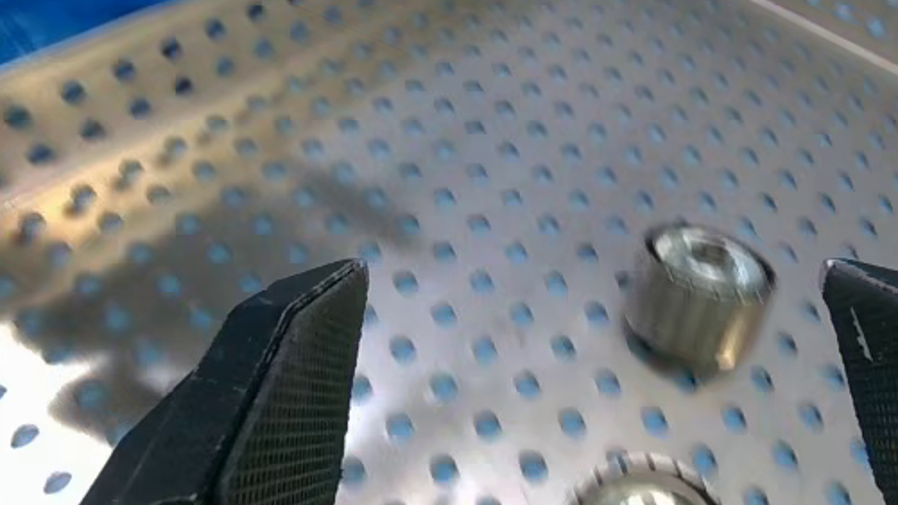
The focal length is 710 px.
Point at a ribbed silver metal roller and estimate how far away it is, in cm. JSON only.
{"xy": [701, 294], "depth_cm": 16.8}
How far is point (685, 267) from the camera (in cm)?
17.4
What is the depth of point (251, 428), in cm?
6.3
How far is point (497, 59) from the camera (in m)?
0.266
